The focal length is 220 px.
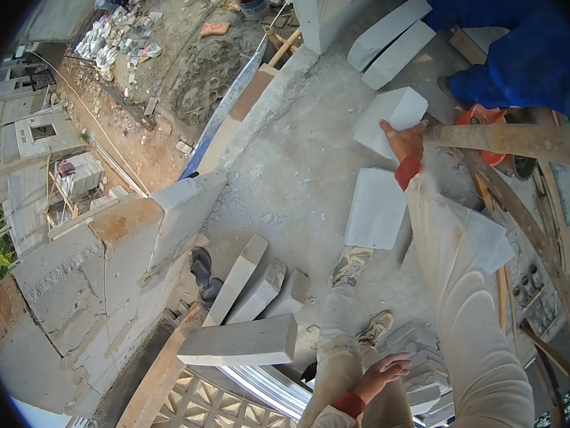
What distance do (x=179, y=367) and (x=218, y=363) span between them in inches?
17.22

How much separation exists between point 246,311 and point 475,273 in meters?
0.86

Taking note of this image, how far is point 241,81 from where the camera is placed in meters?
2.90

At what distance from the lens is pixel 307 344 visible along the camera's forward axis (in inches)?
44.88

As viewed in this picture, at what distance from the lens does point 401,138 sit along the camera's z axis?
15.95 inches

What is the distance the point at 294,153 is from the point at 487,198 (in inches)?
34.88

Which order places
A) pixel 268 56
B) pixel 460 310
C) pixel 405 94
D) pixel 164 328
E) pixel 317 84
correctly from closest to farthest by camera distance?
pixel 460 310 < pixel 405 94 < pixel 317 84 < pixel 164 328 < pixel 268 56

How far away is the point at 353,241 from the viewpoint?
2.641 ft

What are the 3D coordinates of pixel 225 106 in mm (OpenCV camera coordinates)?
(-934, -1643, 2977)

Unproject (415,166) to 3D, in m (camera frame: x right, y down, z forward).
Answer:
(0.267, -0.101, 0.387)

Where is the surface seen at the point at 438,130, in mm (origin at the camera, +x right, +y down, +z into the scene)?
(417, -236, 462)

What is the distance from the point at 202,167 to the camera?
1.97 metres

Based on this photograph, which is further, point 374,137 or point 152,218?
point 374,137

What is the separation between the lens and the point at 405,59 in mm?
464

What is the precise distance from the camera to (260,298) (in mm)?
821

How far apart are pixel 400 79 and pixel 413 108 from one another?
1.106 ft

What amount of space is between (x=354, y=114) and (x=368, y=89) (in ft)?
0.39

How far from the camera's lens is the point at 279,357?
648mm

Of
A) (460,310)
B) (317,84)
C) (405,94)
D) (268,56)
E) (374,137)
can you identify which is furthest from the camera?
(268,56)

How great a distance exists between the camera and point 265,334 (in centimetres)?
75.8

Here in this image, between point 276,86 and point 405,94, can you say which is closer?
point 405,94

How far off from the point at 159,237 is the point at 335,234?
669 mm

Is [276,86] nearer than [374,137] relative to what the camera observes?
No
